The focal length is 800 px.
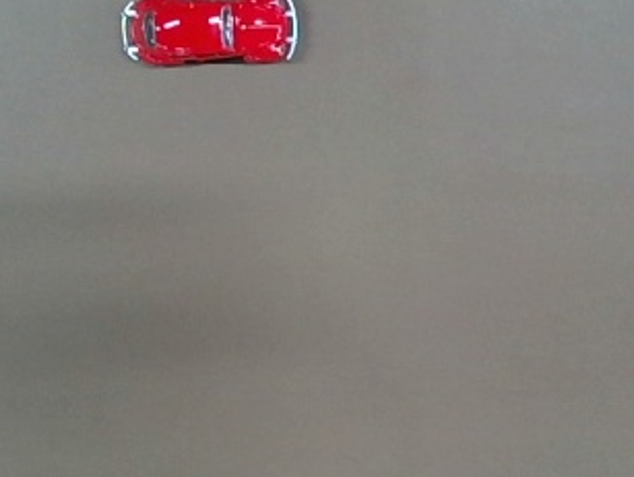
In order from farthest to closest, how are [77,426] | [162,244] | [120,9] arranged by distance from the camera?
[77,426]
[162,244]
[120,9]

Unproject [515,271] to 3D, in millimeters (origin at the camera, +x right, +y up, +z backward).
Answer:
(141, -23, -566)

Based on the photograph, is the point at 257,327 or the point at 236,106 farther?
the point at 257,327

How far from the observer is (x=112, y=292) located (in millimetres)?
592

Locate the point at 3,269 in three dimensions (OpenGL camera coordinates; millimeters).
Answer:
(-231, -22, -594)

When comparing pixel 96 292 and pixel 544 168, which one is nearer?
pixel 544 168

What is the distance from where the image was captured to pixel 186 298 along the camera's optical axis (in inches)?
23.19

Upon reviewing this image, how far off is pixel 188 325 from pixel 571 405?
0.939 ft

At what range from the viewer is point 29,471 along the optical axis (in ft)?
2.07

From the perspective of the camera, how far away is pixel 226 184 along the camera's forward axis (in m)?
0.57

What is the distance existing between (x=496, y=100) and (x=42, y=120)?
0.32 m

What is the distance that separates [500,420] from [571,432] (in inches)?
2.07

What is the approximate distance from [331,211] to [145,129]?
0.14m

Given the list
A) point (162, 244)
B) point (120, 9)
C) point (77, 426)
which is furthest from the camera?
point (77, 426)

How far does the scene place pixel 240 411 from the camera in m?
0.61

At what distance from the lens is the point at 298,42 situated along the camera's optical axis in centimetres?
54.1

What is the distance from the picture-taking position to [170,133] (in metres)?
0.56

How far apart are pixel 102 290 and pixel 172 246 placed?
0.06m

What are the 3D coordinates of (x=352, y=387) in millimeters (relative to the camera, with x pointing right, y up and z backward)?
(26, -109, -596)

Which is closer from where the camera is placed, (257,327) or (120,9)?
(120,9)

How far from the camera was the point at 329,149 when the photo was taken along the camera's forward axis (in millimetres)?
556

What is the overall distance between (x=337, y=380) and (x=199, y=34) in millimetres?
267

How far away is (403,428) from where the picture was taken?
23.67 inches
